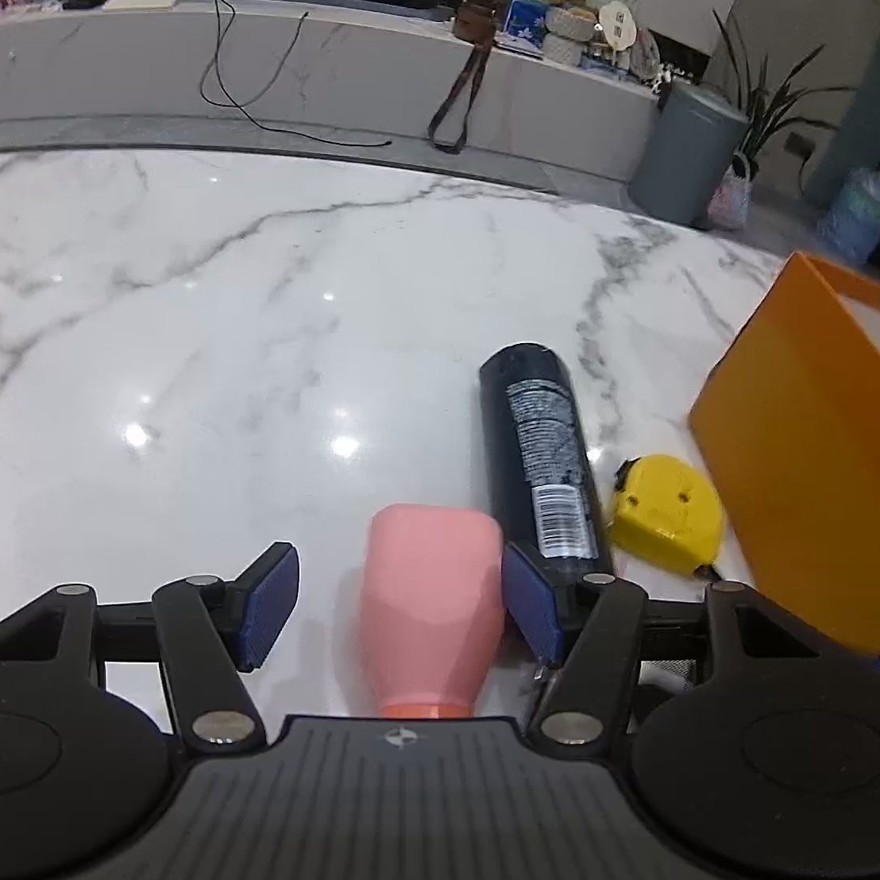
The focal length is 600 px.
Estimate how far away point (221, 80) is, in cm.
132.3
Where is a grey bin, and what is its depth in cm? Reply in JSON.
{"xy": [699, 132], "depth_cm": 134.7}
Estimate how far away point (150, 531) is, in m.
0.199
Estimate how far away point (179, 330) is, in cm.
26.9
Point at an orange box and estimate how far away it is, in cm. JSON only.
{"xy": [862, 437], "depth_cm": 18.1}
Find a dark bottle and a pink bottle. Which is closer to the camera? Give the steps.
Dark bottle: at (545, 505), depth ≈ 19.4 cm
Pink bottle: at (430, 577), depth ≈ 16.3 cm
Depths: 16.3 < 19.4
Closer: pink bottle
